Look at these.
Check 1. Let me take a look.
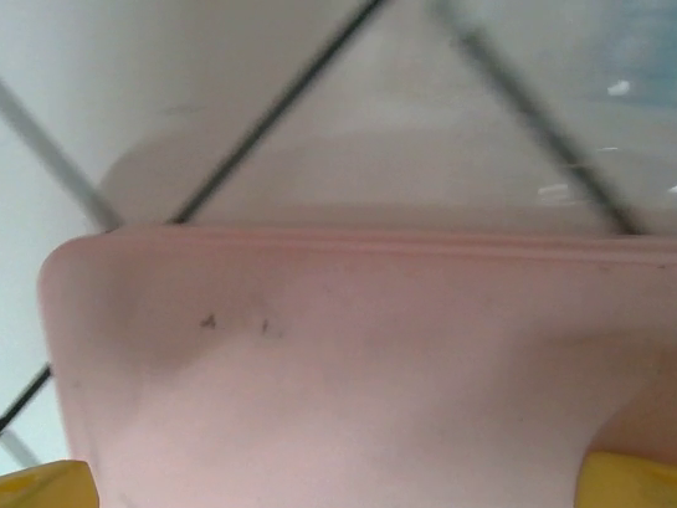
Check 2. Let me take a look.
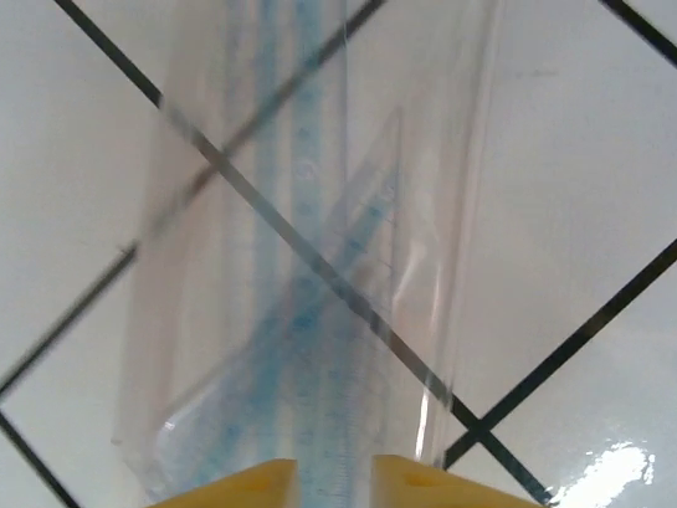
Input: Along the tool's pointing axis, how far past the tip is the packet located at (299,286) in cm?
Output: 5.2
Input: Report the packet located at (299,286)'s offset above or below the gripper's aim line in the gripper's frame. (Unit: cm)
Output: 1.8 up
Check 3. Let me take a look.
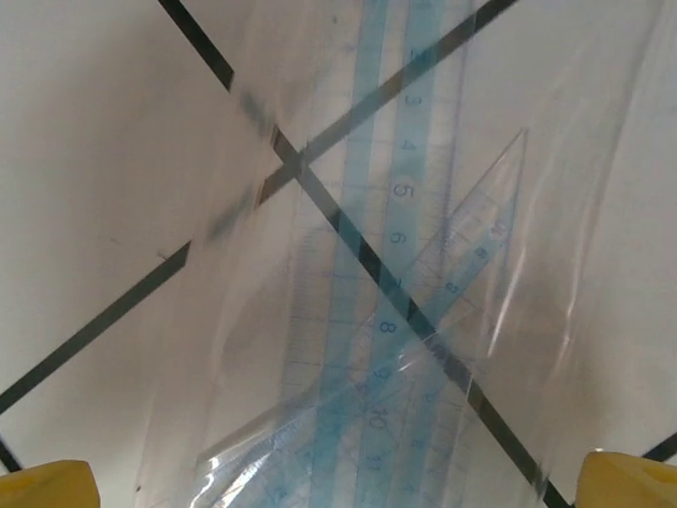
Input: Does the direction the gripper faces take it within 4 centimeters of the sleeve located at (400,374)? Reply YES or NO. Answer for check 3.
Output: YES.
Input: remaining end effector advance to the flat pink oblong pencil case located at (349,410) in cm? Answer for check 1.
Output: 2.5
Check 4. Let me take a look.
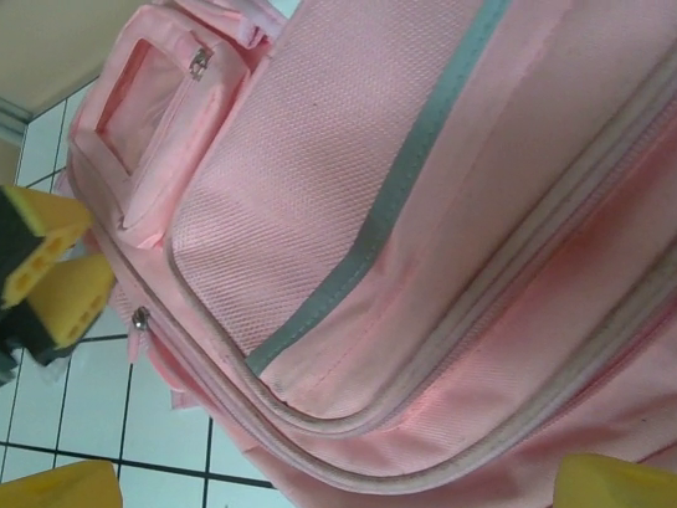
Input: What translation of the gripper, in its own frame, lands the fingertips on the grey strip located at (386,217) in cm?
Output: 1.8 right / 2.6 up / 8.8 forward
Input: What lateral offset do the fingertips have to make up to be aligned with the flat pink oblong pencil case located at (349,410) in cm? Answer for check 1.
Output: 0.4 right
